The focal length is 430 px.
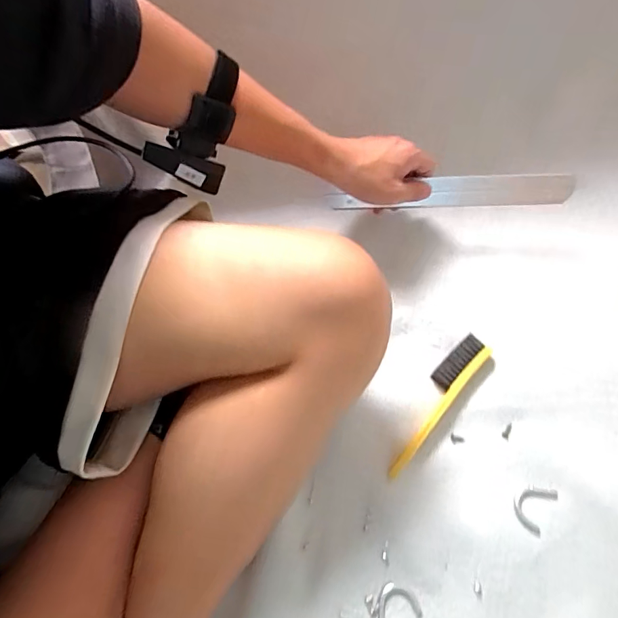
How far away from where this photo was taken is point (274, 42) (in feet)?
1.45

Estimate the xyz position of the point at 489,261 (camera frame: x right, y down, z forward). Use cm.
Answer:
(21.3, -5.6, 50.7)

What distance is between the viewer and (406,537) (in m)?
0.40

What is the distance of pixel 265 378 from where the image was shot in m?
0.32

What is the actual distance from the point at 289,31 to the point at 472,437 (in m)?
0.45

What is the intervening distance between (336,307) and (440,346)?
0.22 meters

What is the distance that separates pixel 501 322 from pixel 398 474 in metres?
0.21

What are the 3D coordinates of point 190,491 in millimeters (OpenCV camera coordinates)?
(-92, 142, 333)

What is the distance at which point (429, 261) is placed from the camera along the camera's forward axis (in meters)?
0.50

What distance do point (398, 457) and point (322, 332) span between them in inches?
7.48

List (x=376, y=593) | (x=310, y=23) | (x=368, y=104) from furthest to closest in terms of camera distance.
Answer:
1. (x=368, y=104)
2. (x=310, y=23)
3. (x=376, y=593)

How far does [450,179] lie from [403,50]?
14.9 centimetres

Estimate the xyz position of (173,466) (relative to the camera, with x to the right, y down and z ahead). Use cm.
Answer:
(-10.6, 12.3, 33.6)

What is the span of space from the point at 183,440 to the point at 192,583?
4.21 inches

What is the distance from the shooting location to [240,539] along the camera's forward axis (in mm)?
335

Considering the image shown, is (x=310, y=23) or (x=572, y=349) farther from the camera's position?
(x=572, y=349)

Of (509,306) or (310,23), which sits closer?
(310,23)

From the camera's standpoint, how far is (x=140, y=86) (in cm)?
32.4

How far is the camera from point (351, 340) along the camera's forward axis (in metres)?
0.30

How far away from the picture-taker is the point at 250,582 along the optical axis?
14.70 inches

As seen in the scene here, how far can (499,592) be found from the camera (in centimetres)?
38.8

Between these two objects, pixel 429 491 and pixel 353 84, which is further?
pixel 353 84

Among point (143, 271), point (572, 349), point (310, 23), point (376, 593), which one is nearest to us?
point (143, 271)
